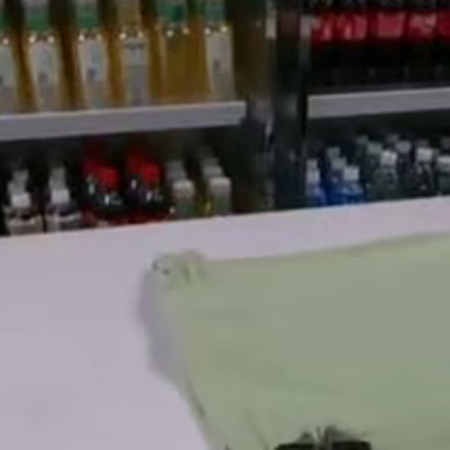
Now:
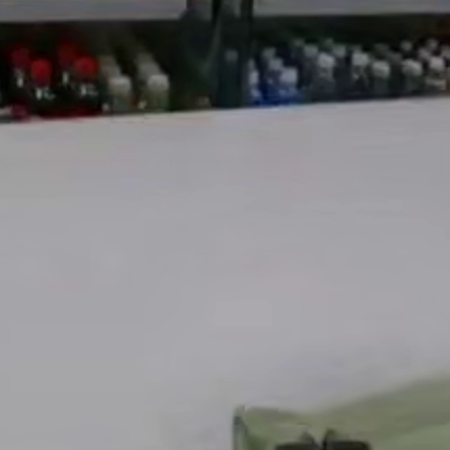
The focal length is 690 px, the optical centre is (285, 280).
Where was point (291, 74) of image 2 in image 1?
[353, 171]
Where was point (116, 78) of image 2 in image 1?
[180, 182]
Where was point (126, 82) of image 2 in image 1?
[190, 186]
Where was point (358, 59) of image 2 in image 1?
[423, 154]
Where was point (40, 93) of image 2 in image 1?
[108, 198]
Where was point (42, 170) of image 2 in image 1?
[28, 281]
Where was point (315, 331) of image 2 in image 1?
out of view
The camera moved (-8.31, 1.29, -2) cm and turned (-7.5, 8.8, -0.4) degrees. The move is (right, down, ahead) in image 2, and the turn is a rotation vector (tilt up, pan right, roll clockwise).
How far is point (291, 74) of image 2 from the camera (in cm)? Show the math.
In image 1: (353, 171)
Lens distortion: small
With the camera's turn undone = (353, 171) rotated by (7.5, -8.8, 0.4) degrees = (248, 76)
Parallax in x = 248 - 291 = -43 px
Pixels from centre = 248 - 285 = -37 px
Depth = (focal length * move right - pixels from centre * move ahead) / parallax = (690 * (-8.31) - (-37) * (-2)) / (-43) = (-5733.9 - 74) / (-43) = -5807.9 / (-43) = 135.1 cm
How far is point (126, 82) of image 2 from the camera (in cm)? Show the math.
In image 1: (190, 186)
Lens distortion: small
With the camera's turn undone = (190, 186) rotated by (7.5, -8.8, 0.4) degrees = (75, 86)
Parallax in x = 75 - 126 = -51 px
Pixels from centre = 75 - 285 = -210 px
Depth = (focal length * move right - pixels from centre * move ahead) / parallax = (690 * (-8.31) - (-210) * (-2)) / (-51) = (-5733.9 - 420) / (-51) = -6153.9 / (-51) = 120.7 cm
